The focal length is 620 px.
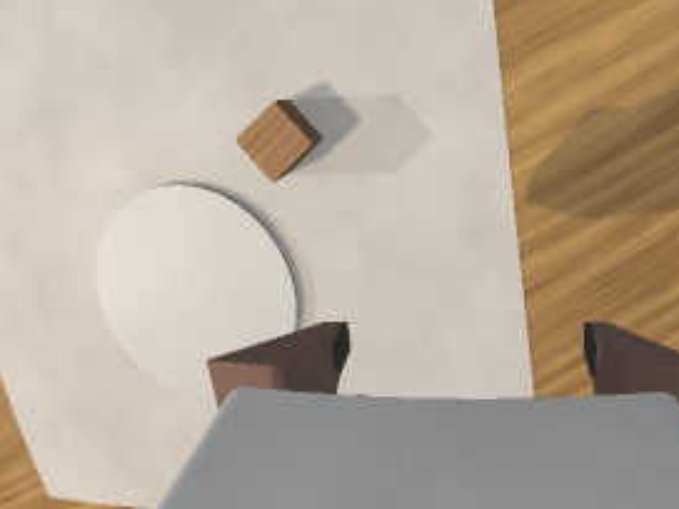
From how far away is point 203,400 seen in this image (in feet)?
0.988

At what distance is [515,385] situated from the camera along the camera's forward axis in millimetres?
271

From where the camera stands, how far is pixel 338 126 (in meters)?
0.252

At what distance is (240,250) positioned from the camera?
0.271 meters

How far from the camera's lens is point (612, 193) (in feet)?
0.787

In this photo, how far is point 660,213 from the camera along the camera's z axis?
0.239 metres

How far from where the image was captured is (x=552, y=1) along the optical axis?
0.223 metres

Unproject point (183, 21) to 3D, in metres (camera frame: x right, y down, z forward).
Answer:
(-0.072, -0.096, 0.252)

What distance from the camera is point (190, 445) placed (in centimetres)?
31.1

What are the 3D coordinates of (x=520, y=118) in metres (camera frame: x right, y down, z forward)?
(0.073, -0.055, 0.238)
